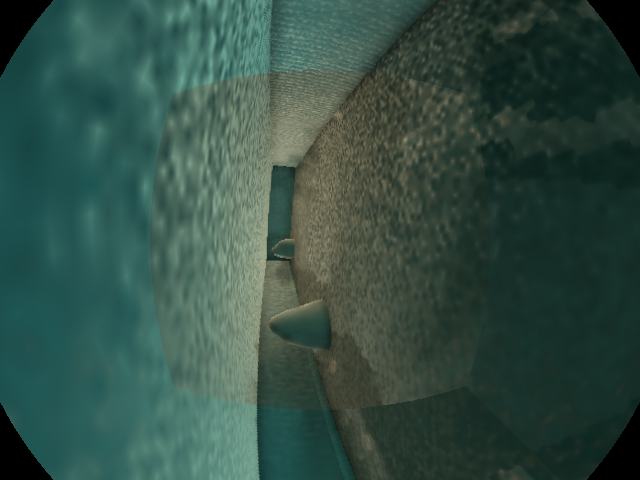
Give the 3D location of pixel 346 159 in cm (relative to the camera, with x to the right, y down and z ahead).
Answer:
(7.1, -21.5, 54.7)

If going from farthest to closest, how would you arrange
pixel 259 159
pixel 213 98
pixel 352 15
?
pixel 259 159 > pixel 352 15 > pixel 213 98

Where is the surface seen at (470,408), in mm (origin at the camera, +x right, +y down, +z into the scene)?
(146, 163, 127)

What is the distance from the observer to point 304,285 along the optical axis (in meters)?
1.121

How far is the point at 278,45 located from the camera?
310 millimetres

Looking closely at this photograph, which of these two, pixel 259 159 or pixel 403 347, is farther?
pixel 259 159

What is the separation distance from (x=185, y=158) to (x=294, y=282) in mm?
1541

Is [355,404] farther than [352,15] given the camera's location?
Yes

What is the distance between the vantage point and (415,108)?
24.8cm

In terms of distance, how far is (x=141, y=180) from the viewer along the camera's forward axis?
5.8 centimetres

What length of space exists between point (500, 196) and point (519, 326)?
10.8 cm

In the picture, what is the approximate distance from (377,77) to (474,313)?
1.492ft

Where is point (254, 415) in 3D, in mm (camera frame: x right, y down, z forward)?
(-170, 455, 413)

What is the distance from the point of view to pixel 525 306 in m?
0.106

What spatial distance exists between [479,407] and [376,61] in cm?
58.7

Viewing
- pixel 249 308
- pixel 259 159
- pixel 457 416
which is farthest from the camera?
pixel 259 159

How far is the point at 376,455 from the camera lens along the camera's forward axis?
0.250 m

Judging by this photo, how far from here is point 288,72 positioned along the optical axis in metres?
0.422

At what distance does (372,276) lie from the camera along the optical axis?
0.377m

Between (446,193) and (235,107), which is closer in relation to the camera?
(235,107)

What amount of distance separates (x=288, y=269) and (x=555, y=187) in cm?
190.7

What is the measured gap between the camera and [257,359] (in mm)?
706

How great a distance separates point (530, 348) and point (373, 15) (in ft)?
1.530
